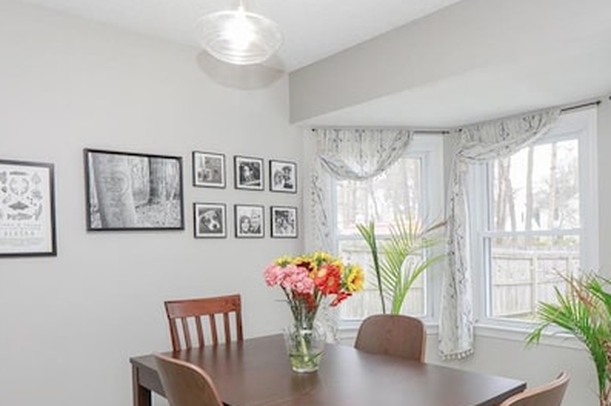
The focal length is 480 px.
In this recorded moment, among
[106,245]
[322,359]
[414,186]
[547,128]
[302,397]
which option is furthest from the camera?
[414,186]

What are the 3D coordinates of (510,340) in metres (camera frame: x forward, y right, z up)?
(3.55, 1.53, -1.03)

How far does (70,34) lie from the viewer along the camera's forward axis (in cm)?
281

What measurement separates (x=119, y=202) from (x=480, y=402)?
224 centimetres

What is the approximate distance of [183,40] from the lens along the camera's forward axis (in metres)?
3.21

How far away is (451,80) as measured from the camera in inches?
111

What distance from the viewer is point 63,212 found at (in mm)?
2699

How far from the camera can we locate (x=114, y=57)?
2957mm

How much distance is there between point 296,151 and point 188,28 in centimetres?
120

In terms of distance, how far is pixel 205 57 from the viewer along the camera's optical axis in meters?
3.36

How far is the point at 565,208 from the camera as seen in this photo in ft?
11.2

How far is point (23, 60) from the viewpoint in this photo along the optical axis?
2641mm

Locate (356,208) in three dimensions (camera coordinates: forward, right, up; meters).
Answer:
(4.06, 0.42, -0.05)

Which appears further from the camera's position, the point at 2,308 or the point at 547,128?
the point at 547,128

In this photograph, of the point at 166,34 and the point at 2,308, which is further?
the point at 166,34

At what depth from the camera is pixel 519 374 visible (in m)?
3.49

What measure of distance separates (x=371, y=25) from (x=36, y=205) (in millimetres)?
2186

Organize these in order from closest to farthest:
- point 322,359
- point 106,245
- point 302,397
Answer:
point 302,397 < point 322,359 < point 106,245

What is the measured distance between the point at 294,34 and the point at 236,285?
5.58 ft

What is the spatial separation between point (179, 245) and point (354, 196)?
1.58 meters

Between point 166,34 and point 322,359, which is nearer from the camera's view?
point 322,359

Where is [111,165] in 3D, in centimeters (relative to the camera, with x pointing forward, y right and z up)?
(287, -114, 21)

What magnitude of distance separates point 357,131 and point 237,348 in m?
2.11
